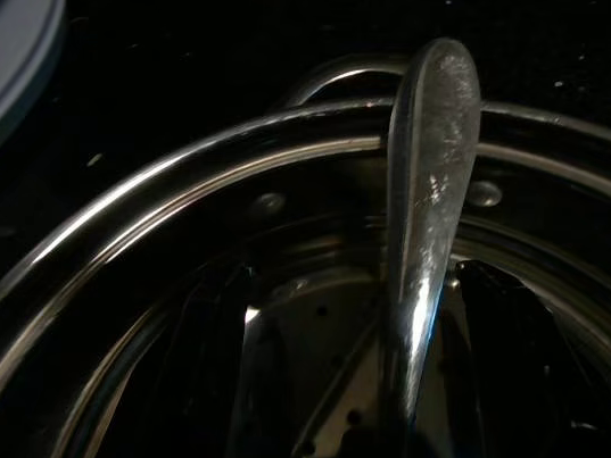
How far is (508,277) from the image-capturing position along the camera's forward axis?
3.58 inches

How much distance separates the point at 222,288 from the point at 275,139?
5.4 cm

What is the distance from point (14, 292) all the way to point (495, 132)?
0.12m

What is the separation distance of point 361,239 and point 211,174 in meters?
0.05

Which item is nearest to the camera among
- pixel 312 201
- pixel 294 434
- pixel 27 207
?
pixel 294 434

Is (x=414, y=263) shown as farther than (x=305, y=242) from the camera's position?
No

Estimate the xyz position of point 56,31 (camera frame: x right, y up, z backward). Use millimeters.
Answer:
(-117, 93, -220)

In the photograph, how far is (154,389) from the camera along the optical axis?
0.07 metres

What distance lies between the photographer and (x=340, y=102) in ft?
0.41

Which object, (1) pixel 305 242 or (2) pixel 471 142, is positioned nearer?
(2) pixel 471 142

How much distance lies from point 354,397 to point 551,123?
0.08 m

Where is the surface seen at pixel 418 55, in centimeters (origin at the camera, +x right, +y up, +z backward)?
(2.7, 4.2, -11.2)

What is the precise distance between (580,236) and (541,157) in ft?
0.09

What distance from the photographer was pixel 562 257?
0.12 m

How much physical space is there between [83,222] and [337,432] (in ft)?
0.27

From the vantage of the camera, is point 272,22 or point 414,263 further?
point 272,22

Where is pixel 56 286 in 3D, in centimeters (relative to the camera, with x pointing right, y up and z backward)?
(-6.3, -1.5, -11.9)

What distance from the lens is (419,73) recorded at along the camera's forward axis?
0.11m

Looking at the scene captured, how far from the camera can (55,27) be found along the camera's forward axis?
8.58 inches

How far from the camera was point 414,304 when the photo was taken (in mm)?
97

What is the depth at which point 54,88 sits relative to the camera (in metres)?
0.22

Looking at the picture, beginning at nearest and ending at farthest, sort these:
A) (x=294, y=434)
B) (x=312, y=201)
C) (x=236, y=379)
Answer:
(x=236, y=379) < (x=294, y=434) < (x=312, y=201)

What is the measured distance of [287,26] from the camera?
0.720ft
